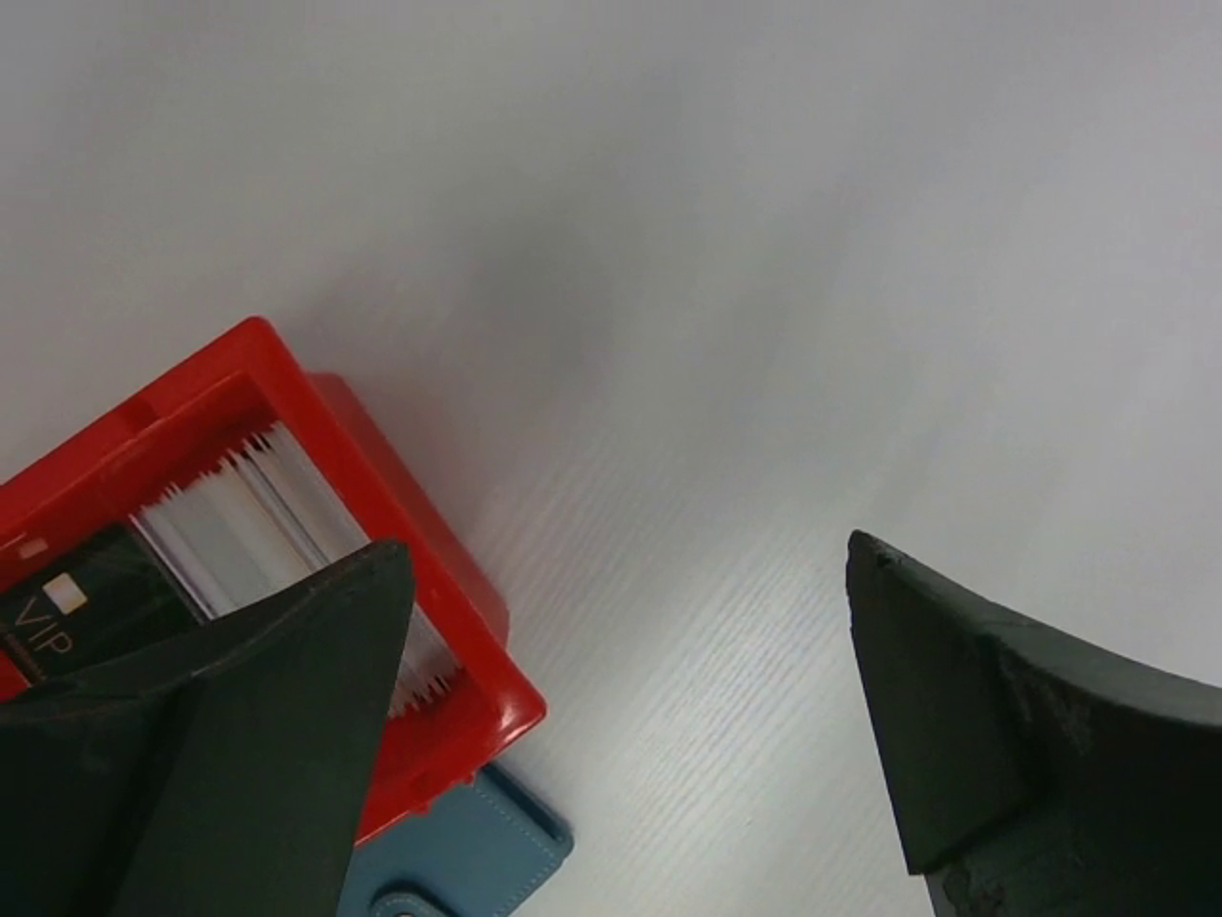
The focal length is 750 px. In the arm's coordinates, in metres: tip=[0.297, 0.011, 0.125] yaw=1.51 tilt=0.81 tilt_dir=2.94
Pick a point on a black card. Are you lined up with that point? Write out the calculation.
Black card: at (107, 600)
Spot straight below the gripper: (582, 492)
Gap right in the picture: about -0.150 m
Gap up in the picture: about -0.030 m
Picture right, in the arm's axes = (cos(yaw), sin(yaw)) = (cos(1.51), sin(1.51)) = (0.061, 0.998)
Picture up, in the arm's axes = (-sin(yaw), cos(yaw)) = (-0.998, 0.061)
Move = gap right * picture right + gap up * picture up = -0.150 * (0.061, 0.998) + (-0.030) * (-0.998, 0.061) = (0.021, -0.152) m
Goal = tip + move = (0.297, 0.011) + (0.021, -0.152) = (0.318, -0.141) m
Distance to move = sqrt(0.021^2 + (-0.152)^2) = 0.153 m
Lined up (within 0.02 m)? 0.153 >= 0.02, so no
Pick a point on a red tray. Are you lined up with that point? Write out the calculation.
Red tray: at (243, 383)
Spot straight below the gripper: (582, 492)
Gap right in the picture: about -0.084 m
Gap up in the picture: about 0.036 m
Picture right, in the arm's axes = (cos(yaw), sin(yaw)) = (cos(1.51), sin(1.51)) = (0.061, 0.998)
Picture up, in the arm's axes = (-sin(yaw), cos(yaw)) = (-0.998, 0.061)
Move = gap right * picture right + gap up * picture up = -0.084 * (0.061, 0.998) + 0.036 * (-0.998, 0.061) = (-0.041, -0.082) m
Goal = tip + move = (0.297, 0.011) + (-0.041, -0.082) = (0.256, -0.071) m
Distance to move = sqrt((-0.041)^2 + (-0.082)^2) = 0.092 m
Lined up (within 0.02 m)? 0.092 >= 0.02, so no
